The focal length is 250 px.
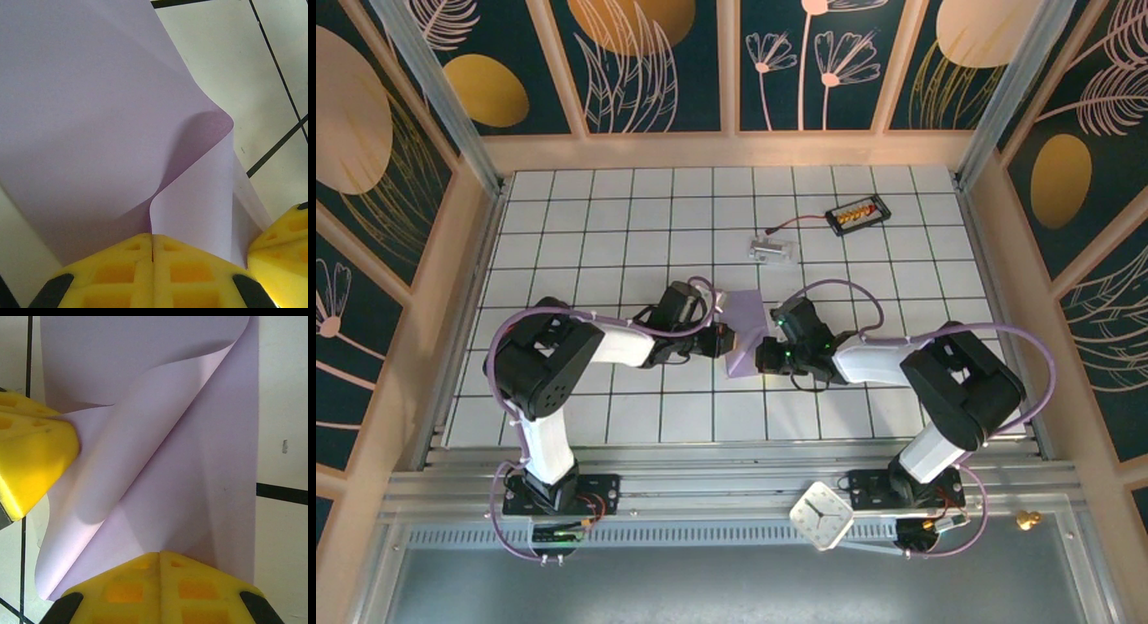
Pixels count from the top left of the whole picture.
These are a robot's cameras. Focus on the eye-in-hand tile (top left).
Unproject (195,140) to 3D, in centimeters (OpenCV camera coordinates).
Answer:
(2.0, -0.7, 12.4)

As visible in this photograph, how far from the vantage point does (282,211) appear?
0.156 metres

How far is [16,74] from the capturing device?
0.081 m

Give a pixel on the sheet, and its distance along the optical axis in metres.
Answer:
[70,115], 0.090 metres

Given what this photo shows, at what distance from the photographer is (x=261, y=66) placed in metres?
0.170

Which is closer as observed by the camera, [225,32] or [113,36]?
[113,36]

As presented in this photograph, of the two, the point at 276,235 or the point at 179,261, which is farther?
the point at 276,235

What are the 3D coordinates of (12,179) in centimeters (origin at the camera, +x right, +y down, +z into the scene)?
(-4.3, 0.8, 7.6)

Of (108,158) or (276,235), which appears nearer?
(108,158)

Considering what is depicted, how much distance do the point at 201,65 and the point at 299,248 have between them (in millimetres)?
99

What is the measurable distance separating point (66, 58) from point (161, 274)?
79 mm

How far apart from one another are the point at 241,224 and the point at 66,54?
11.4 cm

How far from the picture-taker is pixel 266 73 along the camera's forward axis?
17.3 cm

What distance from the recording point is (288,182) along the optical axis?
166 mm

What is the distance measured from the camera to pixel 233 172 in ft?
0.444

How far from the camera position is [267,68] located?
17.4cm

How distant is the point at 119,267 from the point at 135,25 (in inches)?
3.93

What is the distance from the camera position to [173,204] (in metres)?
0.109
